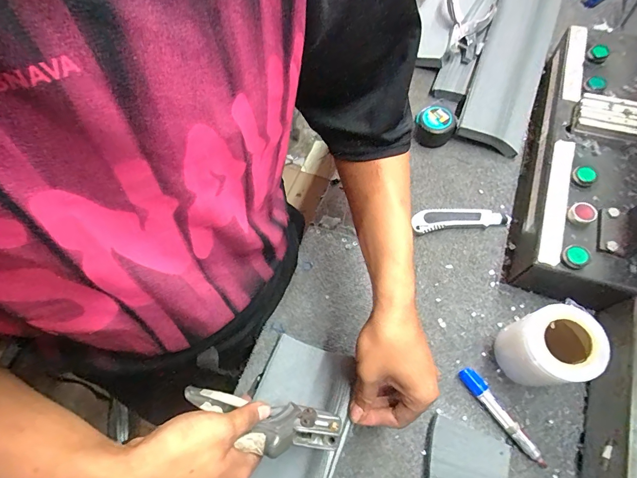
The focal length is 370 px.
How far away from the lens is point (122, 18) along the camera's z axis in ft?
0.568

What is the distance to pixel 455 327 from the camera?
1.624ft

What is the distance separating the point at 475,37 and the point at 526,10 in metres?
0.128

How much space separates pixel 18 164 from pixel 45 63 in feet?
0.174

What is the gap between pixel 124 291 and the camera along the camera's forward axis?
258mm

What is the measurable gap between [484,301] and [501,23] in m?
0.575

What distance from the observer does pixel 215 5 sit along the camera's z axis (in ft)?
0.646

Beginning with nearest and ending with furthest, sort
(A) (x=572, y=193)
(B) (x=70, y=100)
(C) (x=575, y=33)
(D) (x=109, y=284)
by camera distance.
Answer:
1. (B) (x=70, y=100)
2. (D) (x=109, y=284)
3. (A) (x=572, y=193)
4. (C) (x=575, y=33)

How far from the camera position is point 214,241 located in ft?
1.006

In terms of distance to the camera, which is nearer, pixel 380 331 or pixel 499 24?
pixel 380 331

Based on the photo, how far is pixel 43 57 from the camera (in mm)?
161

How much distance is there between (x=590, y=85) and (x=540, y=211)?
21.9 centimetres

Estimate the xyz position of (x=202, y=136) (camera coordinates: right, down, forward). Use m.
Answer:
(-0.073, -0.064, 0.229)

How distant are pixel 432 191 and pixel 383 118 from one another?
0.824ft

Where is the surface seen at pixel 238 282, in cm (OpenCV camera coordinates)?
(-8.0, 4.4, 36.6)

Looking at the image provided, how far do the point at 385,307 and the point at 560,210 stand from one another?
29.1 cm

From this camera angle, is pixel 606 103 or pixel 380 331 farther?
pixel 606 103

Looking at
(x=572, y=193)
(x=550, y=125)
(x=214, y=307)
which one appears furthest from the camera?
(x=550, y=125)

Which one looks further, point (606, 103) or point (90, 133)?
point (606, 103)

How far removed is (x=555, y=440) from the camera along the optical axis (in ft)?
1.407

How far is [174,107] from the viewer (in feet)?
0.680

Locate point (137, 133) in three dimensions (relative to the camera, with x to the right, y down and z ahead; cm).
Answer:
(-10.0, -5.9, 20.2)

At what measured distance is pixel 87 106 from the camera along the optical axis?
18.1 cm
